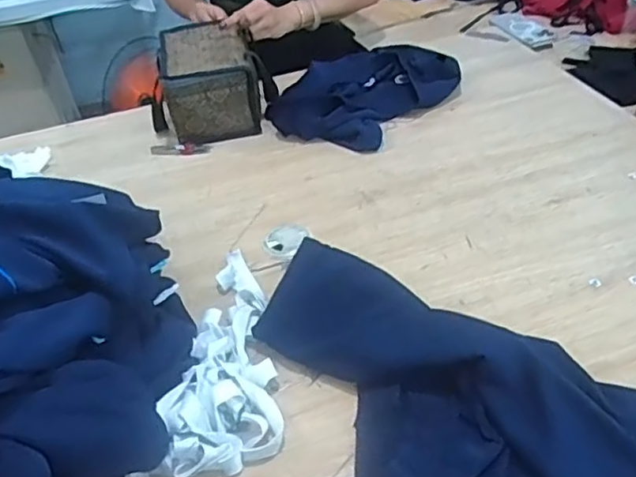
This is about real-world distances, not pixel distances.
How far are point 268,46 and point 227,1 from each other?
0.529ft

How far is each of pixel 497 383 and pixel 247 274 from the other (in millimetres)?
344

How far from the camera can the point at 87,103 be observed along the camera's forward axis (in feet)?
7.676

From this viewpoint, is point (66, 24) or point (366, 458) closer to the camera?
point (366, 458)

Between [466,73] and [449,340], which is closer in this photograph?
[449,340]

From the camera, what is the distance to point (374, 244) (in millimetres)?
821

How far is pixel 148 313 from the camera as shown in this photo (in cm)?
65.3

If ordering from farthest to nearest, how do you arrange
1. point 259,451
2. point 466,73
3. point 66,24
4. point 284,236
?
point 66,24 > point 466,73 > point 284,236 > point 259,451

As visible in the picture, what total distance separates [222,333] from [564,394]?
1.170 feet

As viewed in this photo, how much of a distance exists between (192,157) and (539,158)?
21.34 inches

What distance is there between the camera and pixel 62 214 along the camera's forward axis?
606 mm

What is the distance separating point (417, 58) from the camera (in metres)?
1.081

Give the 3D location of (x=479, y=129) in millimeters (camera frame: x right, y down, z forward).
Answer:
(256, -172, 972)

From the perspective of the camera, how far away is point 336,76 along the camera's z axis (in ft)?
3.612

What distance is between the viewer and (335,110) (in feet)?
3.278

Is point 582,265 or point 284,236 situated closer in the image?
point 582,265

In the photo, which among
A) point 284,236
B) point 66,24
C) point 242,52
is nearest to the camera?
point 284,236

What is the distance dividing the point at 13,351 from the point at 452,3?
4.171 feet

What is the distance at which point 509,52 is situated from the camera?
118.0 centimetres

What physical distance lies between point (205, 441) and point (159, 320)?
0.143 meters

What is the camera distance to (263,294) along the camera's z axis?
2.481 ft

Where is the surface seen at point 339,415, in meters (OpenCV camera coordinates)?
(0.021, 0.178, 0.625)

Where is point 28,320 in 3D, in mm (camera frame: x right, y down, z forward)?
(-236, 67, 511)
